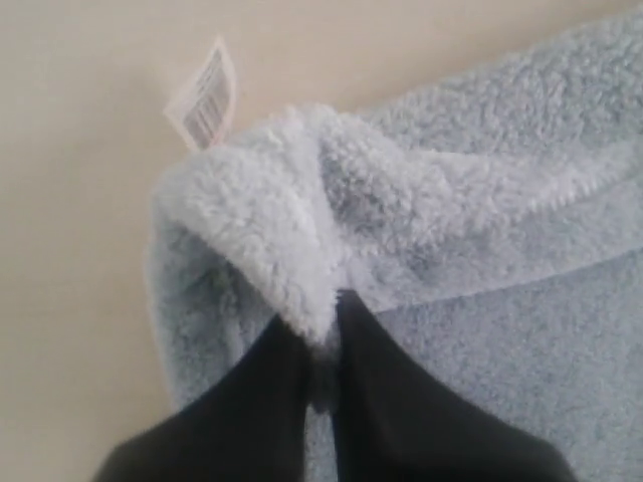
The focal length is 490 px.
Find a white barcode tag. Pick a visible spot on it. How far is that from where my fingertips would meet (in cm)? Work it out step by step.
Where the fingertips would meet: pixel (326, 350), depth ≈ 12.0 cm
White barcode tag: pixel (207, 95), depth ≈ 14.9 cm
Forward = object depth − fingertip depth = 14.9 − 12.0 = 2.9 cm
Right of the fingertips ≈ -3.5 cm
Down from the fingertips ≈ -6.9 cm
Total distance = √(forward² + right² + down²) = √(2.9² + (-3.5)² + (-6.9)²) = 8.3 cm
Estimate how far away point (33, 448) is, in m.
0.148
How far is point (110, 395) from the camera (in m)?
0.148
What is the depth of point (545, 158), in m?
0.142
